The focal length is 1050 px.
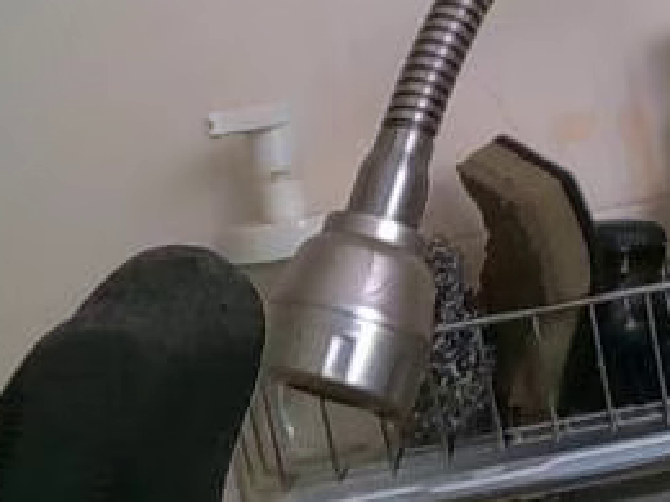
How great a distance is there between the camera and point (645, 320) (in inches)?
16.03

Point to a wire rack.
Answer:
[508, 400]

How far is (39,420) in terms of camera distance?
0.07m

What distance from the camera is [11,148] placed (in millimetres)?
508

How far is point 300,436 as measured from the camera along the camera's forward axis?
1.494 feet

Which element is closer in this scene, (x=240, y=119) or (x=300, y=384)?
(x=300, y=384)

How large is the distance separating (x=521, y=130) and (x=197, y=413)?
402mm

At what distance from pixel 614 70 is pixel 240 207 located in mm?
182

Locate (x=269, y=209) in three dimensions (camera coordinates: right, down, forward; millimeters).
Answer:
(-28, -18, 451)

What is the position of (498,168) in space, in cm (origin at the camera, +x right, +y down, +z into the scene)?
(6.5, -3.3, 41.3)

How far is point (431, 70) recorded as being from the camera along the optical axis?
10.45 inches

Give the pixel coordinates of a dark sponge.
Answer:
[529, 238]

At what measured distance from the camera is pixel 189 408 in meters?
0.09

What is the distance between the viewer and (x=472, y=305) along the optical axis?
42.4 cm

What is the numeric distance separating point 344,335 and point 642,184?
275 millimetres

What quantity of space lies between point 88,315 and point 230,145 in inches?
16.14

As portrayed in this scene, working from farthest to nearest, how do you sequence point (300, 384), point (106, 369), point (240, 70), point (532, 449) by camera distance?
1. point (240, 70)
2. point (532, 449)
3. point (300, 384)
4. point (106, 369)

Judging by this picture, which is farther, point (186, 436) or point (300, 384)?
point (300, 384)

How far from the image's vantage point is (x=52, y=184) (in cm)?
50.6
